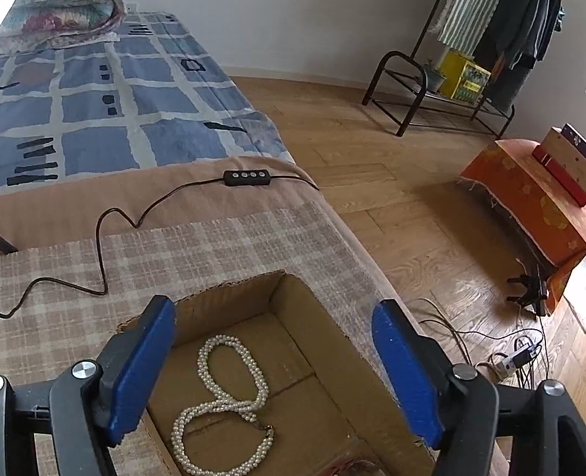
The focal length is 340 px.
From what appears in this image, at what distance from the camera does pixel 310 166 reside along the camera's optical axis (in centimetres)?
117.6

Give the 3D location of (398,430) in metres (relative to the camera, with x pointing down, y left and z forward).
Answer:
(0.165, -0.092, 0.247)

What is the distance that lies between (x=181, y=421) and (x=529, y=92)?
3202 mm

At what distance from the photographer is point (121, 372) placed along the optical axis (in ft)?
0.236

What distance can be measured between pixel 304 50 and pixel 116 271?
1.665 meters

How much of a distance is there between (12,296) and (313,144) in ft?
3.902

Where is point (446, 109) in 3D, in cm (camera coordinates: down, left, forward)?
(-98.0, -121.7, 231.8)

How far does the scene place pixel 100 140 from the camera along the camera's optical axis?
45.8 cm

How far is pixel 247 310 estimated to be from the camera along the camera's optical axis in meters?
0.316

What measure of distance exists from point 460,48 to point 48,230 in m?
2.053

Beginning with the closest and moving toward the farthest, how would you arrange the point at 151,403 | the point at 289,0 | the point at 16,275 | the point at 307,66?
1. the point at 151,403
2. the point at 16,275
3. the point at 289,0
4. the point at 307,66

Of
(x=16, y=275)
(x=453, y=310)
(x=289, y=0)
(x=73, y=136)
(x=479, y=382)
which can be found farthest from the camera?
(x=289, y=0)

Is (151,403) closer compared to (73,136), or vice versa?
(151,403)

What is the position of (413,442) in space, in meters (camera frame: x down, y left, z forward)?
(0.174, -0.103, 0.236)

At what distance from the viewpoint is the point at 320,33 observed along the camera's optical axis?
5.111ft

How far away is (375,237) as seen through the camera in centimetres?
102.4

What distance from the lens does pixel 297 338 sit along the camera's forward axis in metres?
0.319

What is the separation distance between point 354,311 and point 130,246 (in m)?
0.260

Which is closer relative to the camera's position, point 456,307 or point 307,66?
point 456,307

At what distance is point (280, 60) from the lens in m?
1.593

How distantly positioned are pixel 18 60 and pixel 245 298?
2.747 feet

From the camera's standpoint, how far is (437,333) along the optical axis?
83.8cm
